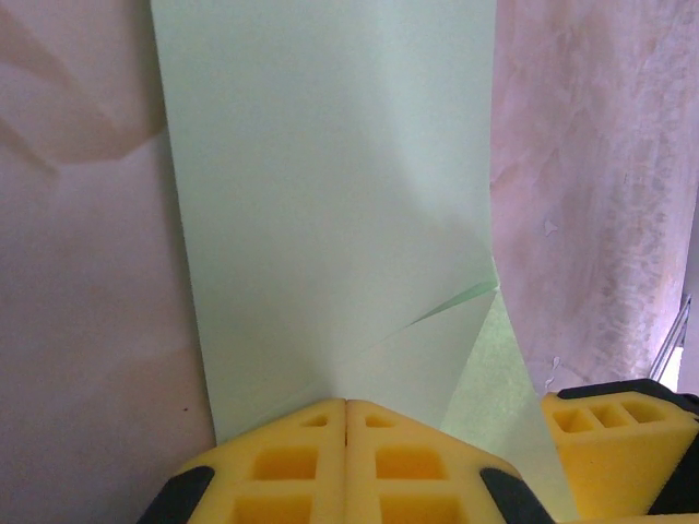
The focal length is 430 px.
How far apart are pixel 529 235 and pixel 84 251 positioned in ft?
0.48

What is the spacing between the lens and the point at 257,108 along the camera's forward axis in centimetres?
7.1

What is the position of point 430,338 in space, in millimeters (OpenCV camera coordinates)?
(24, 20, 117)

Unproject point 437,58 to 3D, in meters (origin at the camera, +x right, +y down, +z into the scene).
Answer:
(0.023, -0.050, 0.103)

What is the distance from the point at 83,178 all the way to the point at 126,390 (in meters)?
0.03

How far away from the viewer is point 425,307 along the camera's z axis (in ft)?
0.37

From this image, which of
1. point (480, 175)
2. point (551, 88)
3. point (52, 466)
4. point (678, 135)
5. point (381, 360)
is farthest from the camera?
point (678, 135)

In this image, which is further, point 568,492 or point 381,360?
point 568,492

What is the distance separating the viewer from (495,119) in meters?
0.13

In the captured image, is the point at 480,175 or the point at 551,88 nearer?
the point at 480,175

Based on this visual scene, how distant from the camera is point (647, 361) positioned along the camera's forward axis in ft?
1.31

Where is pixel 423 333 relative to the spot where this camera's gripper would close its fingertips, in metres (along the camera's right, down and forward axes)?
(0.021, -0.016, 0.020)

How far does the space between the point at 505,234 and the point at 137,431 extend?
0.400 ft

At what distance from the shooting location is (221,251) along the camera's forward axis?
0.229 ft

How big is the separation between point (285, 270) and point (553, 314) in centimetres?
15.4

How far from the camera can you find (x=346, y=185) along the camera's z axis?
0.09 metres

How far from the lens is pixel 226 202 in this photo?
0.07 meters

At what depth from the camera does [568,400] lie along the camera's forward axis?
5.83 inches

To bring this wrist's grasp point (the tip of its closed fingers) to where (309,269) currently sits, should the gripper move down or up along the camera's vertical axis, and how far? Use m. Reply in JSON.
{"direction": "up", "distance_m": 0.034}

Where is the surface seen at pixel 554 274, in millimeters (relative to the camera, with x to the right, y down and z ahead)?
(91, 4, 184)

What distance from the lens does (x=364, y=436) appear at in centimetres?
7.4

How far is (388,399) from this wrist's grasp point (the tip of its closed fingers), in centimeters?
1.7

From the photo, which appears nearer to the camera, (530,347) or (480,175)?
(480,175)

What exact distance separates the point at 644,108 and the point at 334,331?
0.873ft

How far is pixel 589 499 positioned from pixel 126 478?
5.54 inches

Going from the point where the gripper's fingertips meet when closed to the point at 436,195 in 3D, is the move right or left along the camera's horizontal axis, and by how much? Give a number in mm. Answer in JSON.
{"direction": "right", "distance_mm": 23}

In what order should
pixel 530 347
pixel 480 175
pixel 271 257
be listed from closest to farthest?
1. pixel 271 257
2. pixel 480 175
3. pixel 530 347
